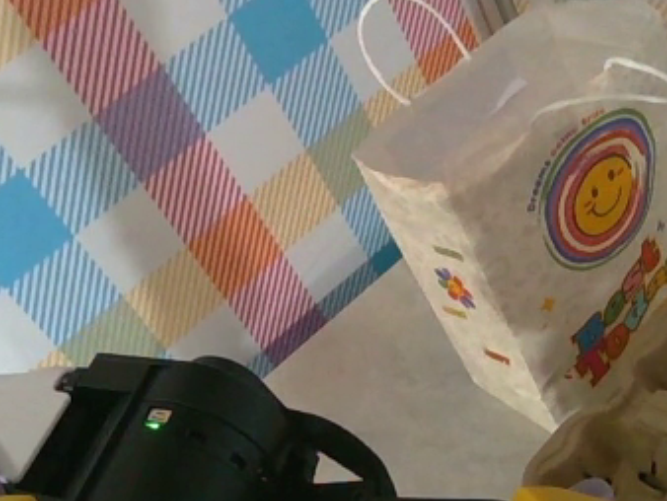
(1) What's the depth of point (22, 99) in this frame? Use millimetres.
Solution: Roughly 705 millimetres.
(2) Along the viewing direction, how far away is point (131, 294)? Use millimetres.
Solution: Maybe 823 millimetres.
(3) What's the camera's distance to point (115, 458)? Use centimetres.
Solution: It's about 22.4 centimetres away.
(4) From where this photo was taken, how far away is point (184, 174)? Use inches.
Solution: The depth is 32.1 inches.
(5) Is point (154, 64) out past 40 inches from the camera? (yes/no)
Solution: No
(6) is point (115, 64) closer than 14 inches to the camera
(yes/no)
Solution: No
